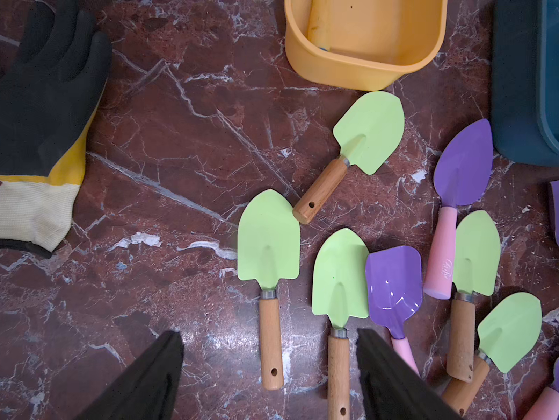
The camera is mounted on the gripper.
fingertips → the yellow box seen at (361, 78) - 26.1 centimetres.
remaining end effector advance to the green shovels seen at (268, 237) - 16.6 centimetres.
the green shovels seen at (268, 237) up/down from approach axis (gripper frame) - Down 6.1 centimetres.
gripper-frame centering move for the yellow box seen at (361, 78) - Right 10.2 centimetres, up 9.1 centimetres.
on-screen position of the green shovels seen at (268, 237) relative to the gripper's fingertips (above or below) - Above.
